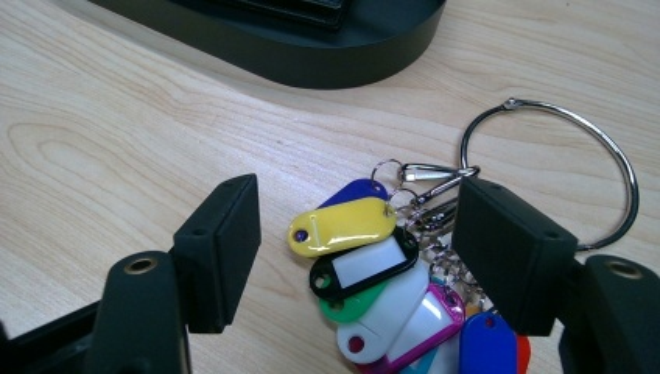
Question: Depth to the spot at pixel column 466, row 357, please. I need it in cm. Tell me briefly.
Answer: Its depth is about 12.1 cm.

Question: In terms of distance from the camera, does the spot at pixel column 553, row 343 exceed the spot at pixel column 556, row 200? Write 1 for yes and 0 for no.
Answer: 0

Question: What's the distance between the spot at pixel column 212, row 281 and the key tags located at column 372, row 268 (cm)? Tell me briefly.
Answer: I get 8.0 cm.

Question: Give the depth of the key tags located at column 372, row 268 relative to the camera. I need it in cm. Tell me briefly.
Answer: Depth: 13.6 cm.

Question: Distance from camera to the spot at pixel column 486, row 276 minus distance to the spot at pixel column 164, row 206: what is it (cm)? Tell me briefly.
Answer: -7.2 cm, approximately.

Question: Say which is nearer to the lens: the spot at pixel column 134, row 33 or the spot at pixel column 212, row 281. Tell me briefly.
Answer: That would be the spot at pixel column 212, row 281.

